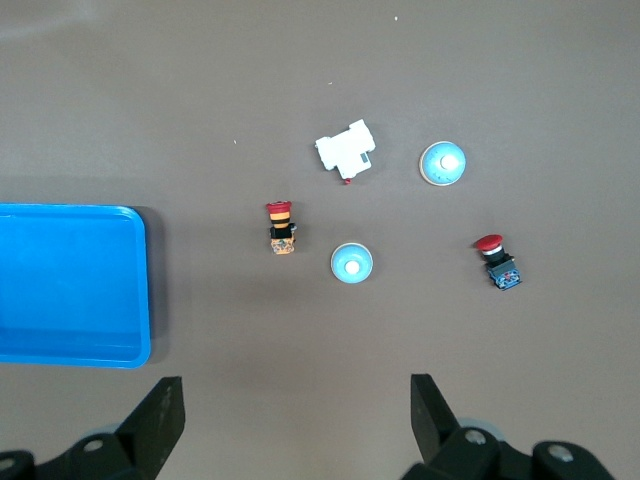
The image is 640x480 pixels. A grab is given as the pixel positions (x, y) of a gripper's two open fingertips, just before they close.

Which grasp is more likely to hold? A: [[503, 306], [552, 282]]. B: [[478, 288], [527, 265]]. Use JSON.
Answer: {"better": "B", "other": "misses"}

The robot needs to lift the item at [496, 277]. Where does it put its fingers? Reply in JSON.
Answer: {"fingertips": [[478, 268], [514, 253]]}

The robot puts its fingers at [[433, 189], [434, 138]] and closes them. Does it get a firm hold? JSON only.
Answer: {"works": true}

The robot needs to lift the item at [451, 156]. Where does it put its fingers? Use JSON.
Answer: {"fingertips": [[436, 136], [445, 190]]}

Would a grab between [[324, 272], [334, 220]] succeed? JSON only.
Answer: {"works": false, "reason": "slips"}

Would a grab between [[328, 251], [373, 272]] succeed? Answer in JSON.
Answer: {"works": true}

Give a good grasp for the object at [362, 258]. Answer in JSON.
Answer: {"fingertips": [[326, 263], [377, 260]]}

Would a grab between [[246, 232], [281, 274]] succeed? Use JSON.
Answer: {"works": false, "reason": "misses"}

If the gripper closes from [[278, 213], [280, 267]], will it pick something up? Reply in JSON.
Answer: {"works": false, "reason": "finger_hits_object"}

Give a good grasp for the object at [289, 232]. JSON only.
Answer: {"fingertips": [[265, 229], [302, 224]]}

